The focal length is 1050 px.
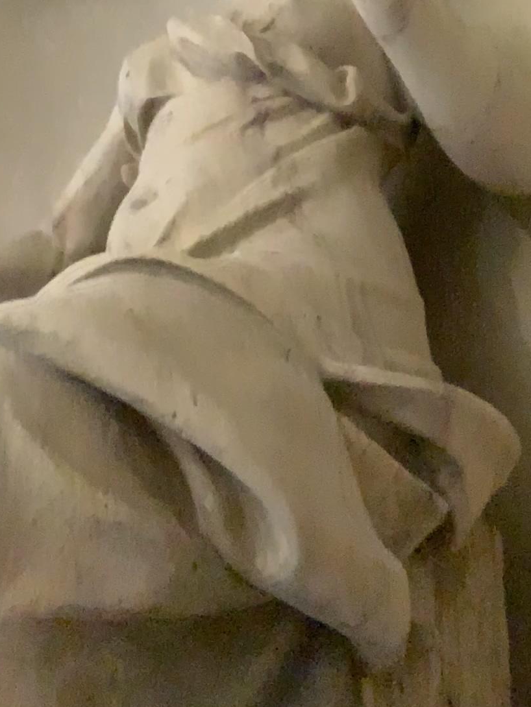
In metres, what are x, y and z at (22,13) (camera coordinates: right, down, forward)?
(-0.85, -1.18, 3.58)

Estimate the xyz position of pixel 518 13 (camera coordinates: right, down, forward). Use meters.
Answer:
(0.60, -0.81, 2.41)

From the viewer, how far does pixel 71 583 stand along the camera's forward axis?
113 centimetres

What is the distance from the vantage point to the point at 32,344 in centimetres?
120

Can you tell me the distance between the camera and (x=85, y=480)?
1151mm

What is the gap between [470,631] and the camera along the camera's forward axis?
162cm

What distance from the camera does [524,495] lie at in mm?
2015

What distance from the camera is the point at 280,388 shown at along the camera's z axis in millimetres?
1341

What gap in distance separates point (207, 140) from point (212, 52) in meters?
0.23

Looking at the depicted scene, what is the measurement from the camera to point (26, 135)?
337 centimetres

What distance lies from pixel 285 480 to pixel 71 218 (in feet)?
4.65

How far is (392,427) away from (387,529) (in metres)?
0.14

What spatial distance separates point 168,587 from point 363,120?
3.88ft

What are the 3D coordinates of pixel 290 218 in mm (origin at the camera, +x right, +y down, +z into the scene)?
(42, -230, 1768)

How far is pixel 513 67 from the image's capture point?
1942mm

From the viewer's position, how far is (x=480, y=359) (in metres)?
2.21
